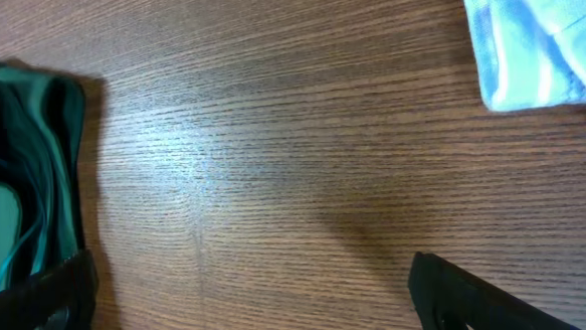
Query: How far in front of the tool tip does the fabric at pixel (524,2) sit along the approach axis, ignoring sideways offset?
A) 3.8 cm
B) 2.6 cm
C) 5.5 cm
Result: B
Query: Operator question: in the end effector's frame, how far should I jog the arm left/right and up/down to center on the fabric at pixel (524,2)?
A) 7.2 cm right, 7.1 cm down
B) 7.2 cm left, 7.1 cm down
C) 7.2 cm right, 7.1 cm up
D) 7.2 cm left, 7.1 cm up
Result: C
